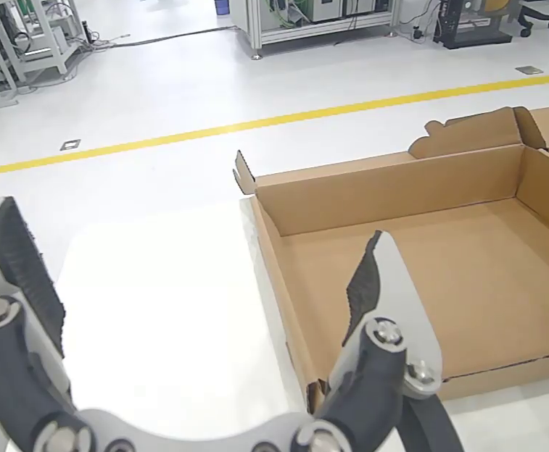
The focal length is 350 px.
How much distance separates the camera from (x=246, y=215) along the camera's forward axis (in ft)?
1.494

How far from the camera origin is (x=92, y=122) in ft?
7.339

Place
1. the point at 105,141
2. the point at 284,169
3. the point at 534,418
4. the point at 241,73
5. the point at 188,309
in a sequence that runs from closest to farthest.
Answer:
1. the point at 534,418
2. the point at 188,309
3. the point at 284,169
4. the point at 105,141
5. the point at 241,73

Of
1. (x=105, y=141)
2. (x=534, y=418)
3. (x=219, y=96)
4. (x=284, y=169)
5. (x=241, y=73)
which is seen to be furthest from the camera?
(x=241, y=73)

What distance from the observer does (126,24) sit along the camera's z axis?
13.498 feet

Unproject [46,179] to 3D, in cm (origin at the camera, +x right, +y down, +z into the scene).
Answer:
(-128.4, -26.7, 174.1)

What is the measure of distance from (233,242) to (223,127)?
1.795 metres

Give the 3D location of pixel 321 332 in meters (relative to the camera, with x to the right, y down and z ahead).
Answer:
(0.041, 0.096, 0.331)

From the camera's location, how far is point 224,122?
6.963 feet

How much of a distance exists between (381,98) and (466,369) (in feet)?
7.166

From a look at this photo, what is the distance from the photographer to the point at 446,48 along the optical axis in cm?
277.9

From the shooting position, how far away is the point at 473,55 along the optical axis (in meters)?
2.651

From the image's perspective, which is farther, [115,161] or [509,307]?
[115,161]

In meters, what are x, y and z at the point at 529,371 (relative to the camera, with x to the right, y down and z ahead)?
(0.180, 0.104, 0.282)

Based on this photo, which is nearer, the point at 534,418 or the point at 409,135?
the point at 534,418

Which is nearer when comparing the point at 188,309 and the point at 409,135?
the point at 188,309

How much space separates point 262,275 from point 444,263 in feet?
0.599

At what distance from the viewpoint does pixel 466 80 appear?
236.3 cm

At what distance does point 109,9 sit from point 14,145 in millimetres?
3958

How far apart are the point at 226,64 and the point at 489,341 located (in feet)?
9.684

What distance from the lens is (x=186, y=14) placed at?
427.8 centimetres

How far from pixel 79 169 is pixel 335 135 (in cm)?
144.3

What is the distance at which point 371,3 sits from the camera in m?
2.938
